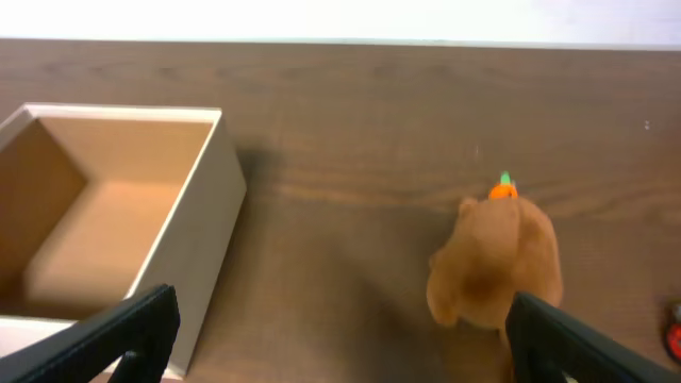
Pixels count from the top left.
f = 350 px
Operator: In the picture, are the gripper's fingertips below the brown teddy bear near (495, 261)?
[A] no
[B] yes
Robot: B
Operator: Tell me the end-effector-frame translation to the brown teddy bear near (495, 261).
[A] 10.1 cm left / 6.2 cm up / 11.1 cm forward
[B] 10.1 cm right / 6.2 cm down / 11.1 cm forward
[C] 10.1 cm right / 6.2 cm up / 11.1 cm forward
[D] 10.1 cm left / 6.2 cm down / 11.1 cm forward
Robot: B
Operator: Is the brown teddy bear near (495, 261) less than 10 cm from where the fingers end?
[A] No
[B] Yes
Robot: A
